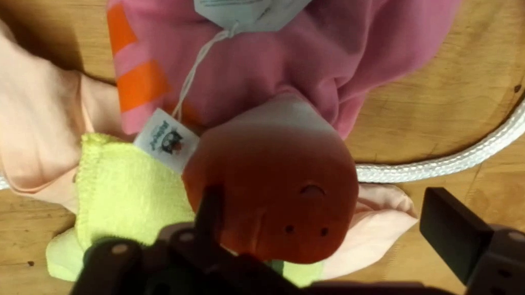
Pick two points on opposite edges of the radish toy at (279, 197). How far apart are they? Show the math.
Real size ≈ 6.7 cm
Edges: (239, 116), (311, 263)
Apparent size = √((311 − 239)² + (263 − 116)²) = 164 px
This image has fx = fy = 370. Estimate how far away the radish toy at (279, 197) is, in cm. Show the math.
Depth = focal length × real size ÷ apparent size = 370 × 6.7 ÷ 164 = 15.1 cm
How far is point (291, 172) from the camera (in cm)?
14.2
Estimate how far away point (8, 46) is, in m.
0.172
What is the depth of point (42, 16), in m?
0.200
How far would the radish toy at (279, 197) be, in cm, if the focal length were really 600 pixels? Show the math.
Depth = focal length × real size ÷ apparent size = 600 × 6.7 ÷ 164 = 24.5 cm
